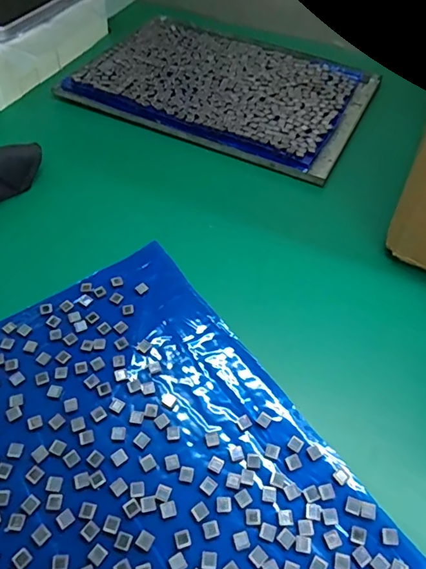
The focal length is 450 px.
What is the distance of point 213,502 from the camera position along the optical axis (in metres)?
0.198

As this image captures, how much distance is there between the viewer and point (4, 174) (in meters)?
0.303

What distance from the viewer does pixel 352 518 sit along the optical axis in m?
0.196

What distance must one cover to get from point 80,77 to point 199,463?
33.6 centimetres

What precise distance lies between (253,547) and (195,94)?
33.7 cm

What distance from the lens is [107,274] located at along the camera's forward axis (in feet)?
0.901

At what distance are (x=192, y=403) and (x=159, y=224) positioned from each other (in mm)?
236

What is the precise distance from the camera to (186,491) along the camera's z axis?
0.201m

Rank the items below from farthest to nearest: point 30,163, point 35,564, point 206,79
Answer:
point 206,79 → point 30,163 → point 35,564

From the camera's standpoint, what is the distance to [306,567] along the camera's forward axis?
184 mm

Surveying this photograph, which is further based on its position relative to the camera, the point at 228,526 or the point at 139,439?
the point at 139,439

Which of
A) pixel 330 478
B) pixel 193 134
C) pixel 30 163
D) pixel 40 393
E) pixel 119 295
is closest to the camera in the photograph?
pixel 330 478

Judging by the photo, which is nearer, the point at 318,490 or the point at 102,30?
the point at 318,490

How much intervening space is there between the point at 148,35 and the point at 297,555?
0.449 metres

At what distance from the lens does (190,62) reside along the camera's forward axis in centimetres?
41.9

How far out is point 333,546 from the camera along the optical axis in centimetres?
18.9

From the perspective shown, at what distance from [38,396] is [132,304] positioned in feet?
0.229

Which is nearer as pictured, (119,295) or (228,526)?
(228,526)

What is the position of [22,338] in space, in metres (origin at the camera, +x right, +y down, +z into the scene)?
(-0.104, 0.030, 0.247)

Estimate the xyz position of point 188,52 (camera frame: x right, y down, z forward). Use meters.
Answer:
(-0.024, -0.222, 0.431)

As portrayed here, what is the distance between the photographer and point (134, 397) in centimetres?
22.7

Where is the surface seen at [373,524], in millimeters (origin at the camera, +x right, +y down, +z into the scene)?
(69, 103, 193)

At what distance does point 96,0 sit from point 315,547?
486 mm
